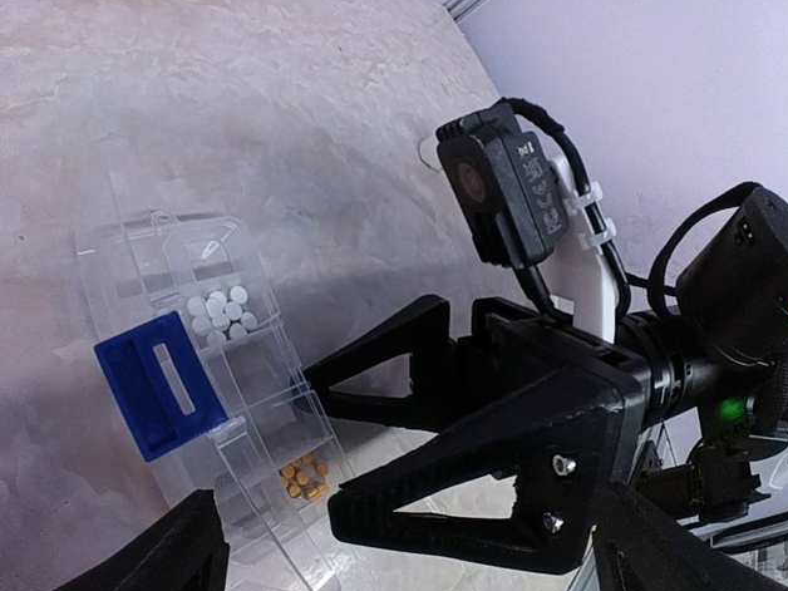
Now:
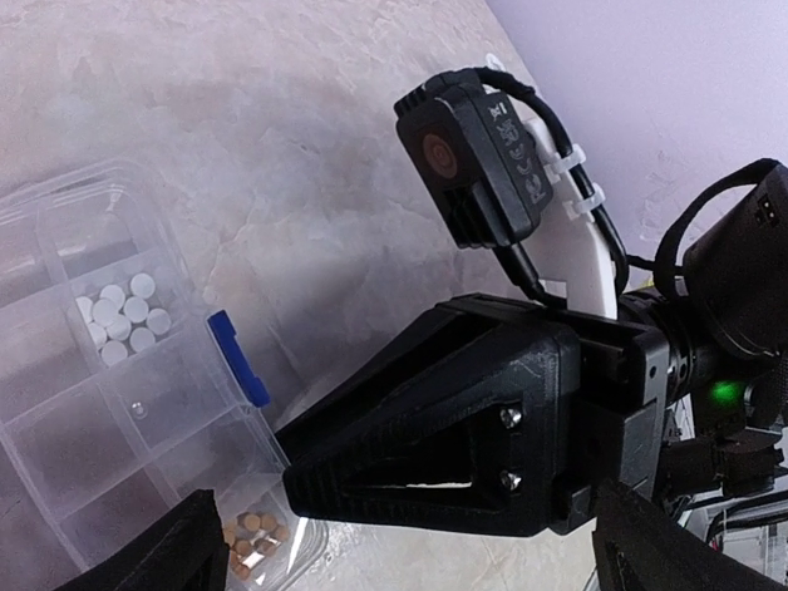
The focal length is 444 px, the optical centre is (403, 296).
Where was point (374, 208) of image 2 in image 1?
[361, 266]
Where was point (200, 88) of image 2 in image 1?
[211, 162]
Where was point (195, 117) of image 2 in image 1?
[207, 189]
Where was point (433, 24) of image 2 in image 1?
[421, 83]
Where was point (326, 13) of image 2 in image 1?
[321, 82]
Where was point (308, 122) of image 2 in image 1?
[303, 190]
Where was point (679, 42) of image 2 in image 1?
[659, 87]
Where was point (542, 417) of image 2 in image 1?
moved
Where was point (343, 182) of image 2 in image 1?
[333, 244]
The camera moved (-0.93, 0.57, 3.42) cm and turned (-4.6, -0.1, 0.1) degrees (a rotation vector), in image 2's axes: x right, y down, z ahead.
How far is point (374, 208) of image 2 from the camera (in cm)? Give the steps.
Same point in image 1: (361, 266)
Lens distortion: small
Corrected for the turn = (361, 266) rotated by (4.6, 0.1, -0.1) degrees = (361, 230)
Disparity in y = 230 - 208 = 22 px
Pixels from centre = 230 - 296 = -66 px
Depth = (focal length · move down - pixels from centre · move ahead) / disparity = (444 · 0.57 - (-66) · 3.42) / 22 = (253.08 - (-225.72)) / 22 = 478.8 / 22 = 21.8 cm
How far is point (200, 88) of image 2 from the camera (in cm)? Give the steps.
Same point in image 1: (211, 162)
Lens distortion: too large to triangulate
Depth by eye ≈ 16.2 cm
